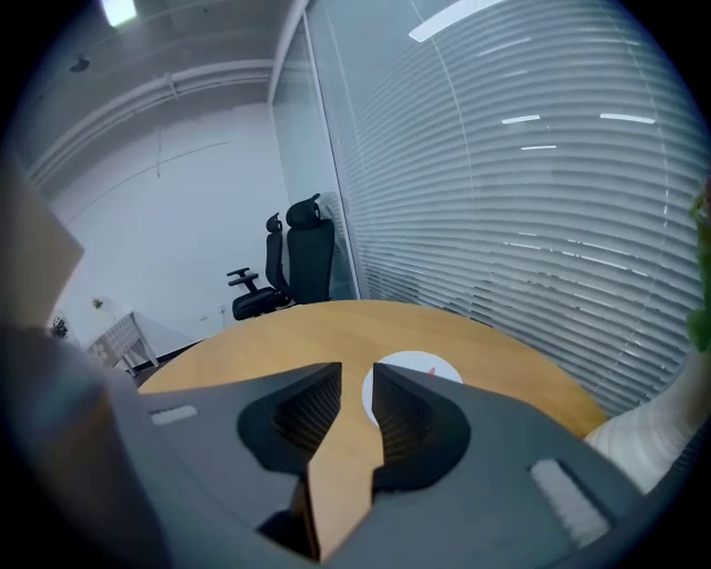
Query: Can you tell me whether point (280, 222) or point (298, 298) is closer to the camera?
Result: Point (298, 298)
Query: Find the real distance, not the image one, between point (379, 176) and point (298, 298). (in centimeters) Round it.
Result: ~85 cm
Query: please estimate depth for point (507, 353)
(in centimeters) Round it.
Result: ~23 cm
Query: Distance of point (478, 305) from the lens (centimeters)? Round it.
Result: ~36 cm
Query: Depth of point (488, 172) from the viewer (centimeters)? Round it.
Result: ~24 cm
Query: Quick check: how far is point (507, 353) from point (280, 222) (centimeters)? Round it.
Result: ~173 cm
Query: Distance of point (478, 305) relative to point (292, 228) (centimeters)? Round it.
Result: ~105 cm
